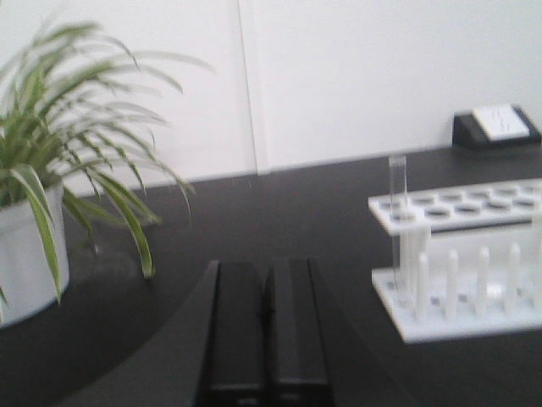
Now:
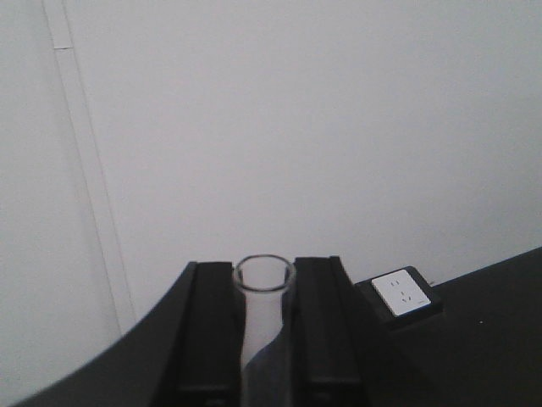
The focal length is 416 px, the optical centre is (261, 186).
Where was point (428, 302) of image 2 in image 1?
[527, 135]
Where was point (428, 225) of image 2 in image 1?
out of view
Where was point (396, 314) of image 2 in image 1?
[492, 139]
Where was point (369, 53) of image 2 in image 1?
out of view
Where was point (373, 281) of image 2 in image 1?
[475, 109]
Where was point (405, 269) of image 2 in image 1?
[509, 107]
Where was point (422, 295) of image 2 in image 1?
[522, 127]
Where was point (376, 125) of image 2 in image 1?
out of view
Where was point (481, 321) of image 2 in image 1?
out of view
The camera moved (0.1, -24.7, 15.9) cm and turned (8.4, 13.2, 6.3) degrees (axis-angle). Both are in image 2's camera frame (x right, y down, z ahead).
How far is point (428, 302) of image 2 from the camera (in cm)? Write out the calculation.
In image 1: (527, 135)
Lens distortion: small
Without the rotation = (527, 135) rotated by (-8.4, -13.2, -6.3) degrees = (403, 178)
Parallax in y = 178 - 302 = -124 px
Pixels from centre = 178 - 186 = -8 px
Depth = (focal length * move down - pixels from centre * move ahead) / parallax = (416 * (-24.7) - (-8) * 15.9) / (-124) = (-10275.2 - (-127.2)) / (-124) = -10148 / (-124) = 81.8 cm
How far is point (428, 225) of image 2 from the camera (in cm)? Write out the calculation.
In image 1: out of view, so can't triangulate
Depth ≈ 90.1 cm
